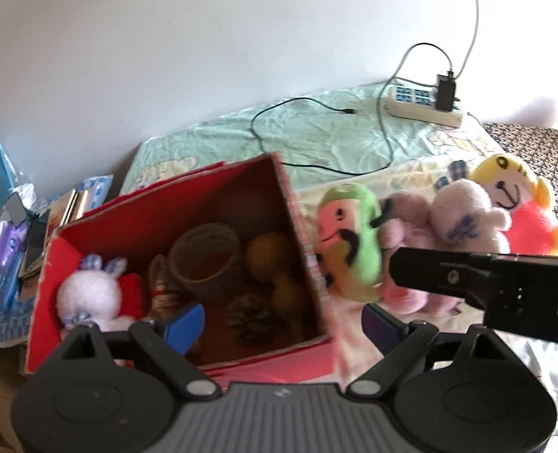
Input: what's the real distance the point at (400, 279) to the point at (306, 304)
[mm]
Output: 164
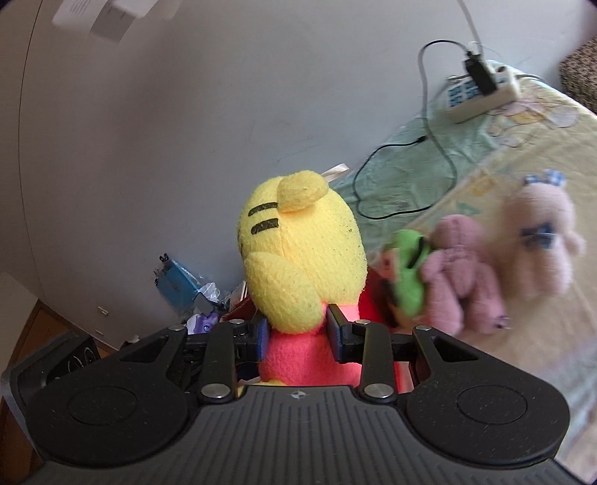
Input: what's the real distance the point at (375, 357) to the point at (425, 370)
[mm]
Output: 15
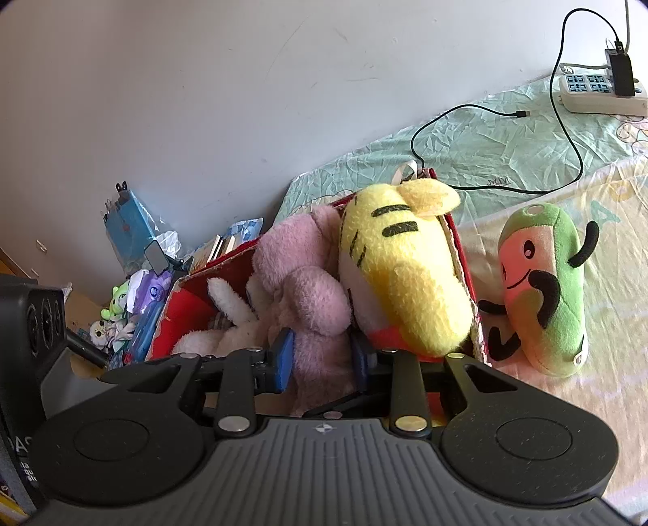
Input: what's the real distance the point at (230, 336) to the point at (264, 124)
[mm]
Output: 491
